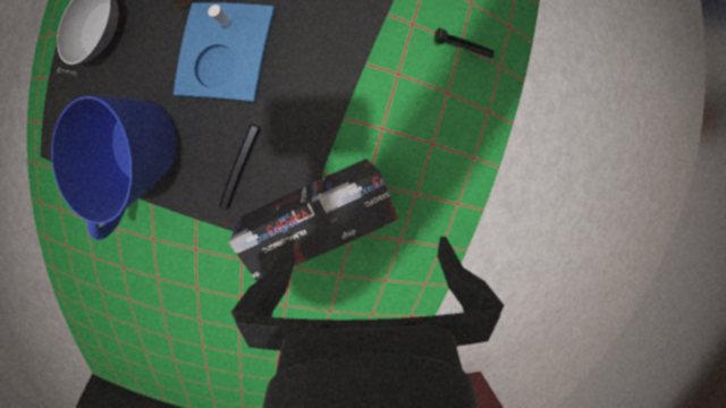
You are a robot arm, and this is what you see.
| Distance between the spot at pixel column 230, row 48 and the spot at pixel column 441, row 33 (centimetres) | 15.5cm |
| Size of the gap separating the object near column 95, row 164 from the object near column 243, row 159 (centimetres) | 5.0cm |
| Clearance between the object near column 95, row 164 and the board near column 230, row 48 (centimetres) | 1.6cm |
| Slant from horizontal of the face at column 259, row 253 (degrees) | 0° |
